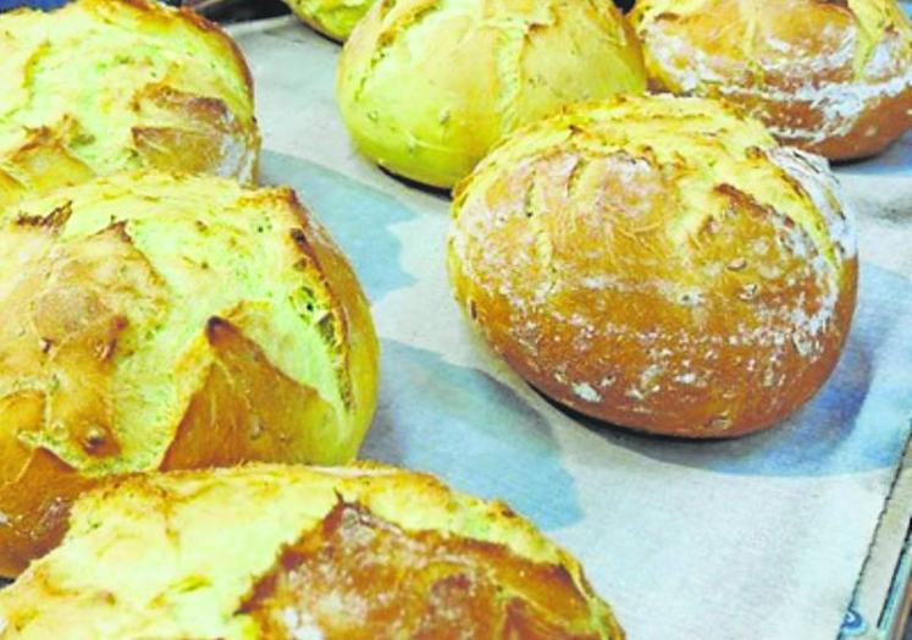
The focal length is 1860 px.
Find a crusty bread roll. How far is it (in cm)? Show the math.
Position in the image: (657, 265)
Endpoints: (456, 210), (851, 313)
Apparent size = √((851 − 456)² + (313 − 210)²) = 408 px
Actual size ≈ 17.0 cm
Depth = focal length × actual size / apparent size = 1860 × 17.0 / 408 = 77.5 cm
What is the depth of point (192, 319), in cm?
68.2
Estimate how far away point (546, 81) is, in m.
0.889
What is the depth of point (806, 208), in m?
0.783
